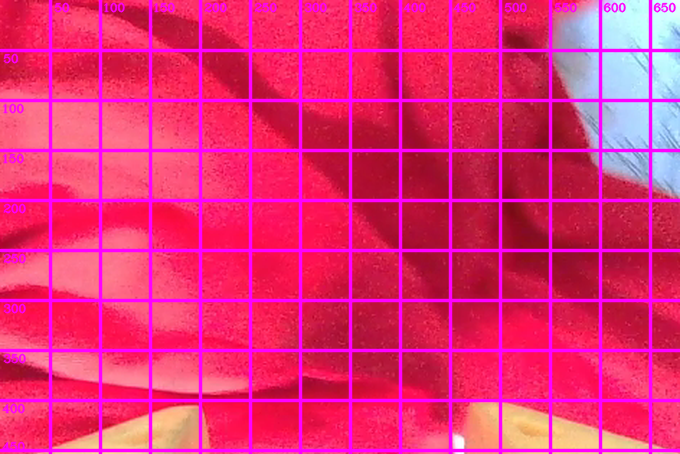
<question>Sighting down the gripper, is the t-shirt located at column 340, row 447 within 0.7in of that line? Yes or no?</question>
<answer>no</answer>
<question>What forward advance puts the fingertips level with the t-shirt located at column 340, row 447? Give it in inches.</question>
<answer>around 1.4in</answer>
